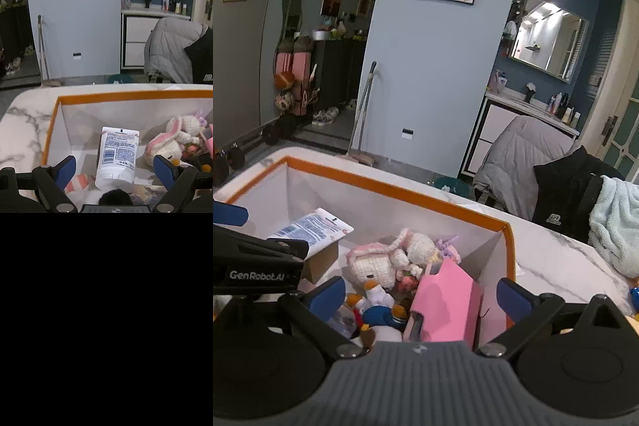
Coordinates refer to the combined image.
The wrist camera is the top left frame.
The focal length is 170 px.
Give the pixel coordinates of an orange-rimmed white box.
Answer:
(138,95)

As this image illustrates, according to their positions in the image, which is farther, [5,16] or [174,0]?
[5,16]

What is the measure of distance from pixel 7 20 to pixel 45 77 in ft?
5.190

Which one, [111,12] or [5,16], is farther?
[5,16]

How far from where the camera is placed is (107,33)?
165.8cm

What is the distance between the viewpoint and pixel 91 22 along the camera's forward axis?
1.564 meters

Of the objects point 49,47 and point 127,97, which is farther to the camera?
point 49,47

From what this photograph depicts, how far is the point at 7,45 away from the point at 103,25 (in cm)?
179.1

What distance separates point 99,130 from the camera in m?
0.294

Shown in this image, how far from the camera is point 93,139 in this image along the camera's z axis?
12.05 inches

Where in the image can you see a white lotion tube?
(117, 157)

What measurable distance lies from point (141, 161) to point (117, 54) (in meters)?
1.672

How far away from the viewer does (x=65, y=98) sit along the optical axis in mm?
252

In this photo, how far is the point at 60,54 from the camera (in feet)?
5.739

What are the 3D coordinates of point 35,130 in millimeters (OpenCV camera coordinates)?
(-160, 52, 357)

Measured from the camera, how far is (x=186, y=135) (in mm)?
240

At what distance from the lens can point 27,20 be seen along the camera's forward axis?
8.957ft

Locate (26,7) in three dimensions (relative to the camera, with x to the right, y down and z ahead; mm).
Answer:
(-1582, -1957, 2662)

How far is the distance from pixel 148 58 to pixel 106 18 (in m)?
0.926
